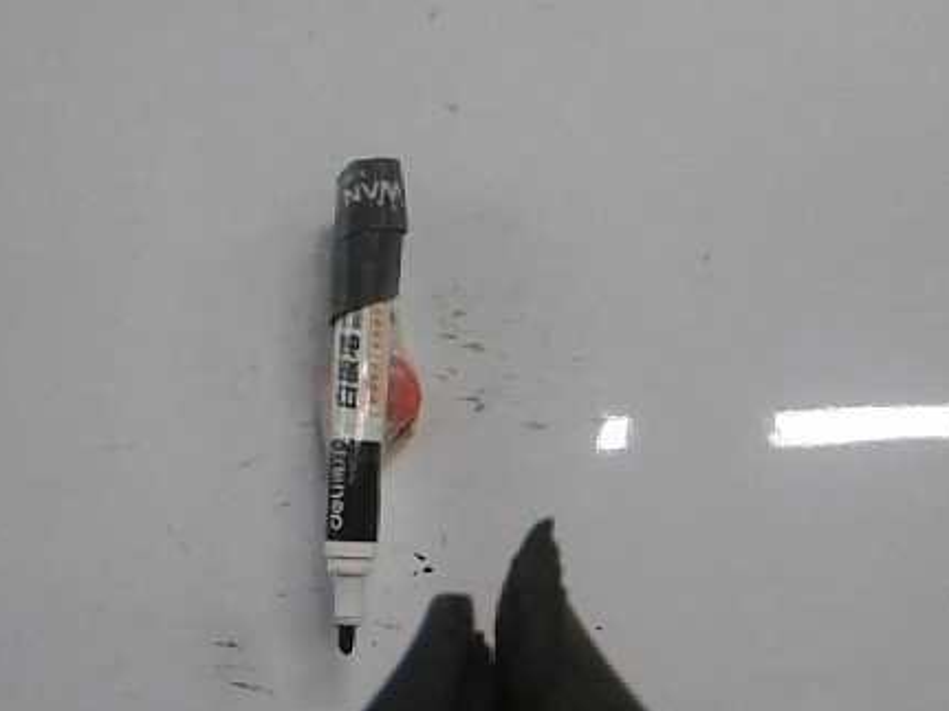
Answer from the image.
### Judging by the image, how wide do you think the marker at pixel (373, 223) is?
Roughly 17 millimetres.

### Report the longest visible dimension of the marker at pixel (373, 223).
close to 141 millimetres

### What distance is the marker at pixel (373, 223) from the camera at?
Maybe 302 millimetres.

